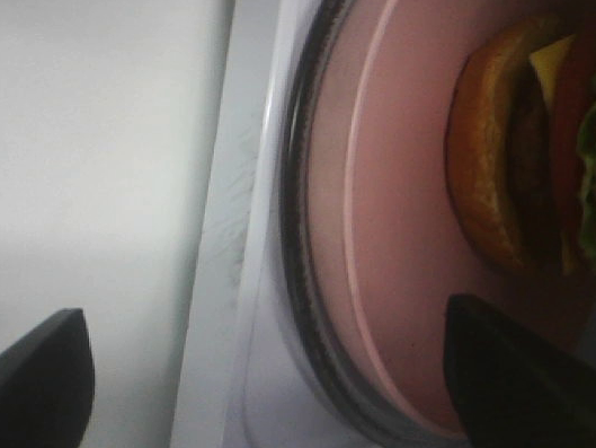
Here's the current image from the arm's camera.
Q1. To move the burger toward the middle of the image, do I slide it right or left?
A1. left

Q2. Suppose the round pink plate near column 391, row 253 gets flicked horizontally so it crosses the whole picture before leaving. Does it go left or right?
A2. left

